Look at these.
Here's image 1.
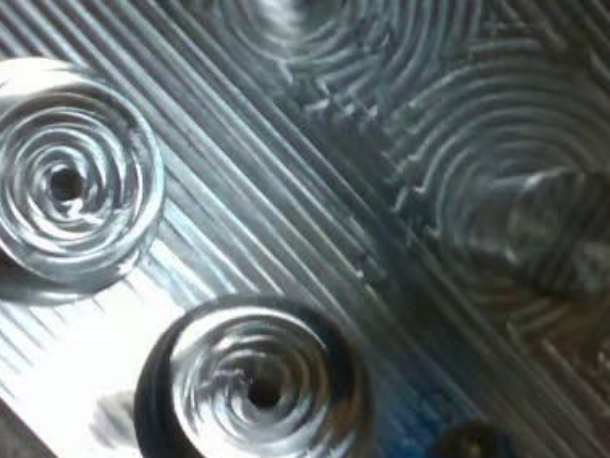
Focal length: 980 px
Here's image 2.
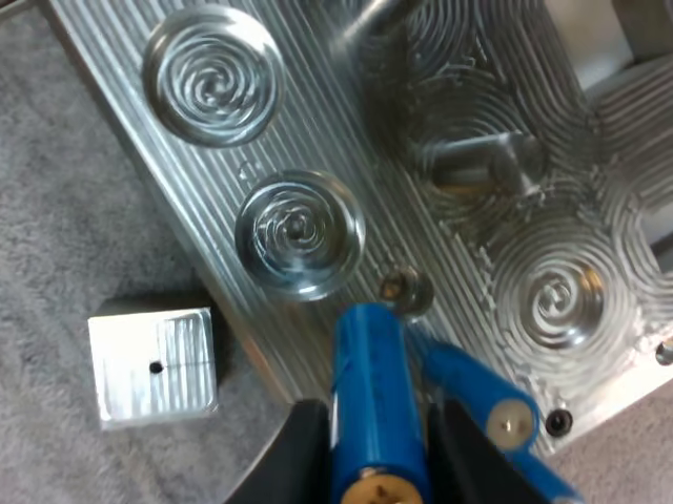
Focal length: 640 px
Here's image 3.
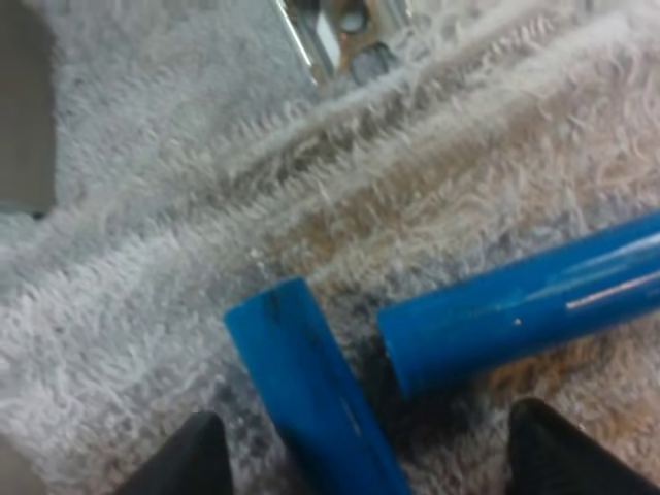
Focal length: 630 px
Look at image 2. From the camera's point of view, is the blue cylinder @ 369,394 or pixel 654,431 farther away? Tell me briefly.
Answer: Probably pixel 654,431.
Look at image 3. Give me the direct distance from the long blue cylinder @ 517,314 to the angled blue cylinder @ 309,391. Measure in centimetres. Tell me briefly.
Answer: 4.1 cm or so.
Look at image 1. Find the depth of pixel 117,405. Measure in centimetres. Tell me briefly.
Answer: Somewhere near 17.2 cm.
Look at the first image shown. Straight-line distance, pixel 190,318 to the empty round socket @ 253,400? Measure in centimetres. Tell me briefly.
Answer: 1.9 cm
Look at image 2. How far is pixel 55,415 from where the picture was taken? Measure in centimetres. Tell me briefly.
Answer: Roughly 24.5 cm.
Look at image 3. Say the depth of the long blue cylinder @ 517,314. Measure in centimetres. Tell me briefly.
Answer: Roughly 11.8 cm.
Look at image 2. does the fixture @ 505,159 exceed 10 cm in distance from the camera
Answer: Yes
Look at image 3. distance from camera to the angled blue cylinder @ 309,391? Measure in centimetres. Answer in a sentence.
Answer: The camera is 11.8 cm from the angled blue cylinder @ 309,391.
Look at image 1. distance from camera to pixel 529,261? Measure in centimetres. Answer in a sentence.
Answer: I'd say 12.5 cm.
